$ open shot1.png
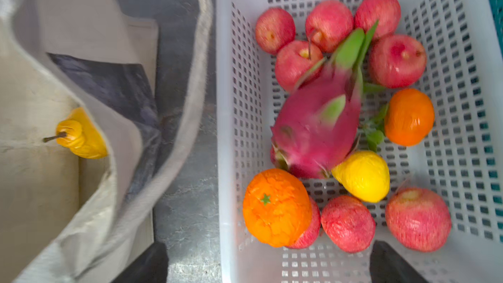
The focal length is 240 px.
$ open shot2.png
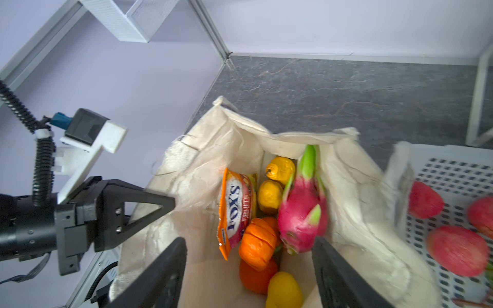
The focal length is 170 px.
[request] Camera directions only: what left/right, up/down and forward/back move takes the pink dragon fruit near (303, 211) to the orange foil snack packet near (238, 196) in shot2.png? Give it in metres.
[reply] left 0.107 metres, up 0.016 metres, forward 0.027 metres
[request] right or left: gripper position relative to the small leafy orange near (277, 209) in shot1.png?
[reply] left
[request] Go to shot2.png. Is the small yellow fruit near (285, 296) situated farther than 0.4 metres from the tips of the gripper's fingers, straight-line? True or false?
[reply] false
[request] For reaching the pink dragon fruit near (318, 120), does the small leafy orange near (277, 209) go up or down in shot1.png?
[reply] up
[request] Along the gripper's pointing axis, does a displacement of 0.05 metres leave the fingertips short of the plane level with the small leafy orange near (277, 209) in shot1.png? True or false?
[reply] true
